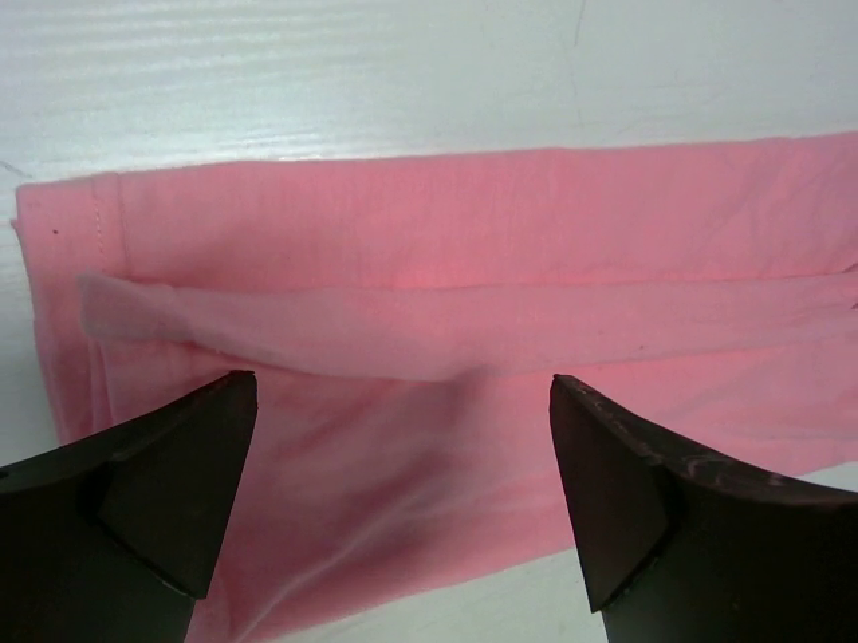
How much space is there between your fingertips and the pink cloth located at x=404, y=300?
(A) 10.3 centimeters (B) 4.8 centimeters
B
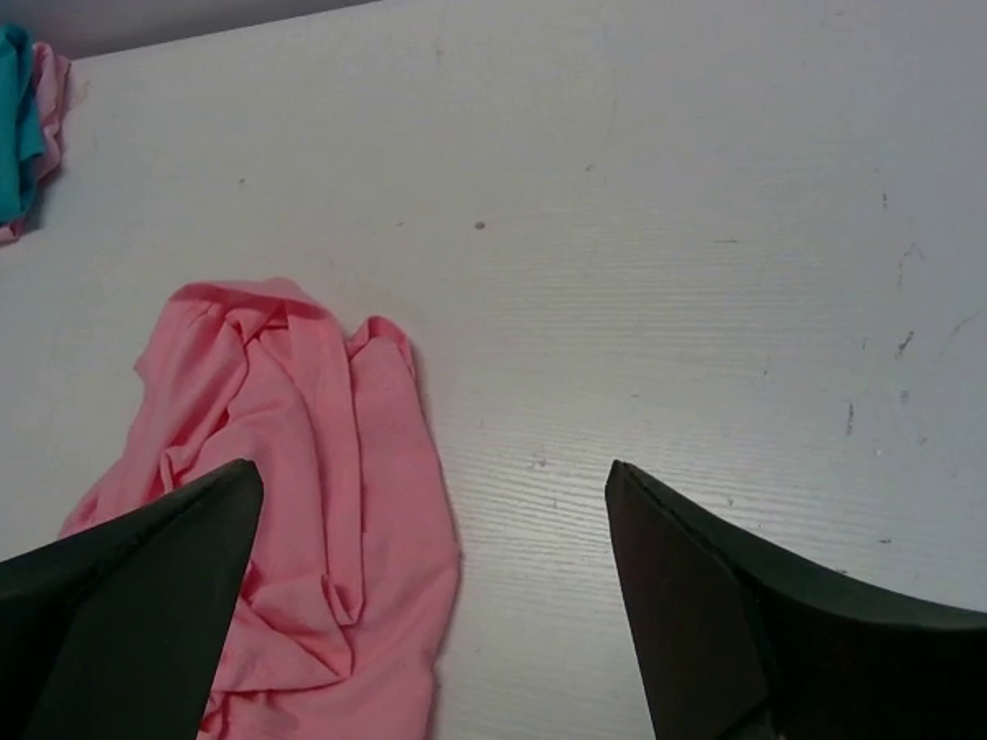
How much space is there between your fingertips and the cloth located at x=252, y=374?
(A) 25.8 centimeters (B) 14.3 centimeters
A
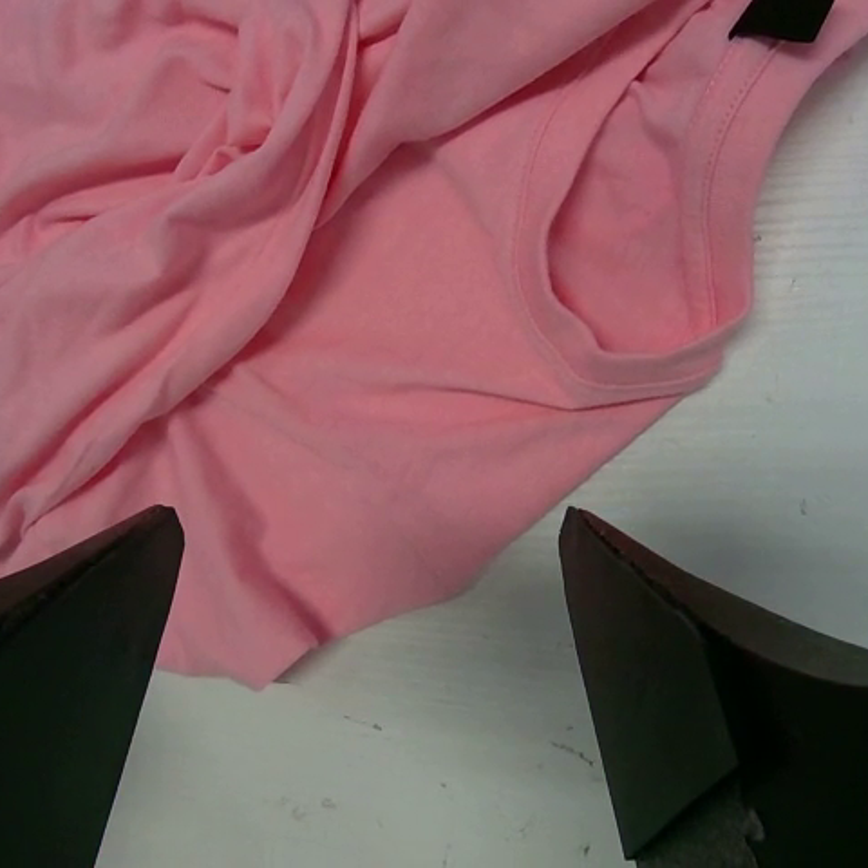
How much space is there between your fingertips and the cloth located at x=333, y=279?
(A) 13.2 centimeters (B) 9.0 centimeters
A
